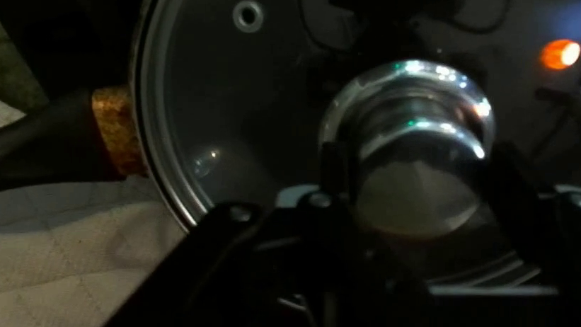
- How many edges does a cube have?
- 12 edges
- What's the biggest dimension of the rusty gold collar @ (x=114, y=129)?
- 1.4 inches
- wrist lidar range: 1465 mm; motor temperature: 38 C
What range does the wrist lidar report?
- 1465 mm
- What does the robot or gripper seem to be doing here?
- Reaching for a lid's knob
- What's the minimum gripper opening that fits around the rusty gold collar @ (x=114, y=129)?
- 0.5 inches
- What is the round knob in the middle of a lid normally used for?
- It is held to lift the lid off or put it back on.
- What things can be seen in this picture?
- Lidded pan, handle, shiny knob, quilted cloth, dark gripper
